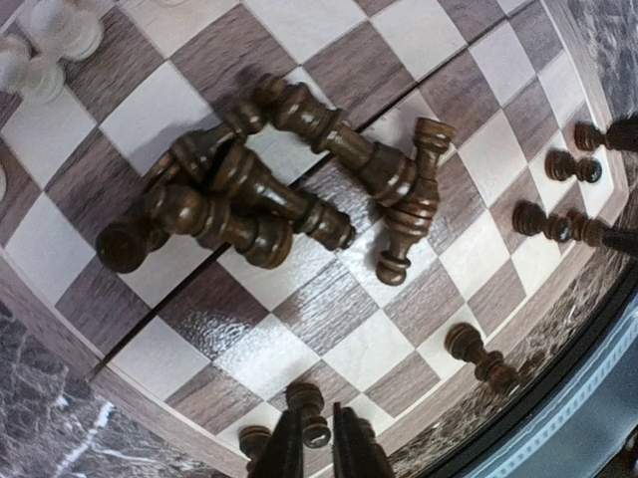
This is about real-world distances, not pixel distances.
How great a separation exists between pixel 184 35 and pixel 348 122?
0.200 feet

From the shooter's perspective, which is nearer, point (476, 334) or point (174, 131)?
point (174, 131)

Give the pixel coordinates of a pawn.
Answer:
[309,411]

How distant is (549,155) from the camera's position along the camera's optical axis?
12.9 centimetres

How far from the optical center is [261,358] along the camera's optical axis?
12.5 cm

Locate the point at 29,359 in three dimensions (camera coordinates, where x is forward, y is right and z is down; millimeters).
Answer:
(129, -146, 62)

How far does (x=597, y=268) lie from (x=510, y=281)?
0.14 m

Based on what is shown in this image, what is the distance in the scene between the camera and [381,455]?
125 millimetres

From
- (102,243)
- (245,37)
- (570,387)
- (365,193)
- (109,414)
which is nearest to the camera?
(102,243)

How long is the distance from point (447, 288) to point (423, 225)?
4.4cm

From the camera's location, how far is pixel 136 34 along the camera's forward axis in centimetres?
8.6

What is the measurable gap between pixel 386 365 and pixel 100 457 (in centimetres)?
18.0

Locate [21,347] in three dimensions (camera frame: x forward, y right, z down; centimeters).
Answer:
(12.6, -14.9, 5.5)

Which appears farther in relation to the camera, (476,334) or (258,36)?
(476,334)

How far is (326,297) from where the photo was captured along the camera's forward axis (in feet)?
0.41

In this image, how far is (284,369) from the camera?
0.13 m

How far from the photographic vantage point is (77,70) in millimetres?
84

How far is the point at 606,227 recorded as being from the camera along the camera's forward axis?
0.391 ft
